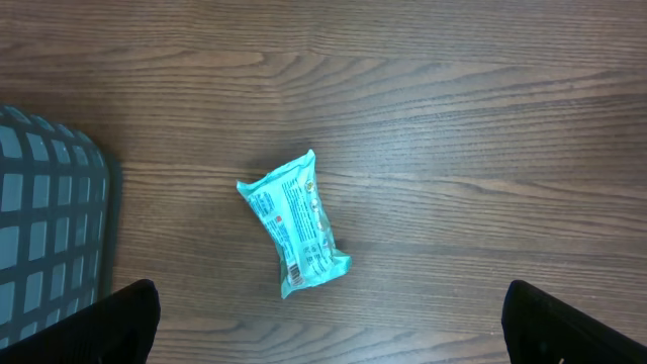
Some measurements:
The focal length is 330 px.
Q1. How big is the sideways gap from the hand to the packet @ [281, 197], and which way? In inches, please. Answer in JSON. Positive means right.
A1. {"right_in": -1.7}

Q2. Distance the end effector must still advance to come level with the packet? In inches, please. Answer in JSON.
A2. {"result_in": 8.2}

